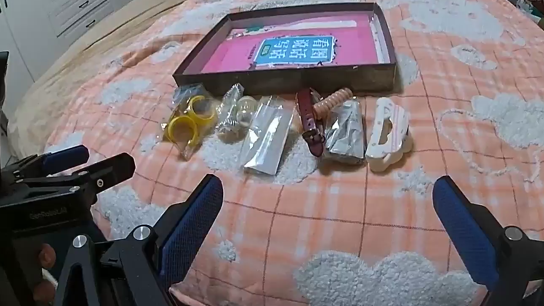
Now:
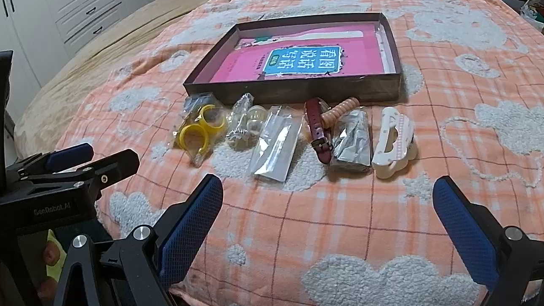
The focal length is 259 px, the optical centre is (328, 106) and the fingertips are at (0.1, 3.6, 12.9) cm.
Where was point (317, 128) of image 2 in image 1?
[309, 119]
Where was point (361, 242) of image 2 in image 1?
[355, 238]
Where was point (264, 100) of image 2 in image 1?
[254, 91]
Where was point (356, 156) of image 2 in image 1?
[349, 148]
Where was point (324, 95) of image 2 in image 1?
[316, 85]
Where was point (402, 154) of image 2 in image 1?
[397, 147]
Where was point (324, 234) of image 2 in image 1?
[317, 230]
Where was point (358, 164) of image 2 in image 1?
[351, 157]
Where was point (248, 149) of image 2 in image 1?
[238, 141]
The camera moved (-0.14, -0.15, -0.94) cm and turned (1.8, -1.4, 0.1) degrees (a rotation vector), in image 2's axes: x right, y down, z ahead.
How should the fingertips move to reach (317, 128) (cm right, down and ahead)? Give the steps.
Match in image 1: (309, 119)
Lens distortion: small
With the camera's turn undone = (309, 119) rotated by (-1.8, 1.4, -0.1) degrees = (315, 127)
Parallax in x = 315 - 317 = -2 px, too small to triangulate
Depth ≈ 26.1 cm
Right of the camera = (x - centre x) × depth / focal length = (317 - 328) × 26.1 / 259 = -1.1 cm
Down from the camera = (y - centre y) × depth / focal length = (128 - 106) × 26.1 / 259 = 2.2 cm
Offset = (right, down, depth) - fingertips = (-1.1, 2.2, 26.1) - (0.1, 3.6, 12.9) = (-1.2, -1.4, 13.2) cm
Is that point where the fingertips would close? no
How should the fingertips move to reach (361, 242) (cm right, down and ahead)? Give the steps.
Match in image 1: (355, 238)
Lens distortion: too large to triangulate
Depth ≈ 19.7 cm
Right of the camera ≈ 2.8 cm
Down from the camera ≈ 11.6 cm
Offset = (right, down, depth) - fingertips = (2.8, 11.6, 19.7) - (0.1, 3.6, 12.9) = (2.7, 8.0, 6.8) cm
Is that point where the fingertips would close? no
